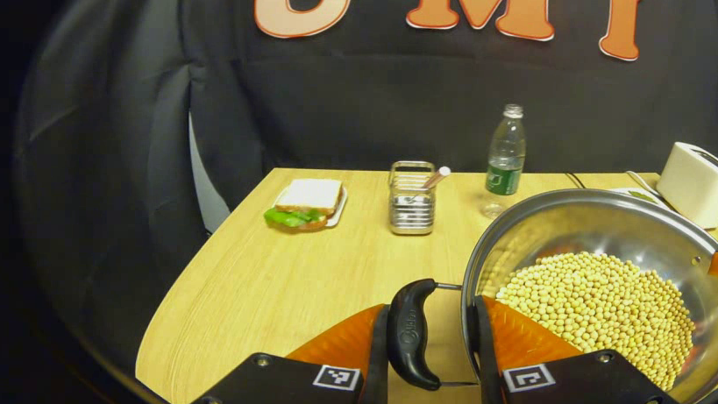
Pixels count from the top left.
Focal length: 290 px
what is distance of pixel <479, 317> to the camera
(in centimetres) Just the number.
11.3
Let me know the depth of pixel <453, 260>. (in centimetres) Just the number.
39.7
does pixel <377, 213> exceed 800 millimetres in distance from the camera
no
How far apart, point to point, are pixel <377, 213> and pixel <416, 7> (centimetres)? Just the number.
52.9
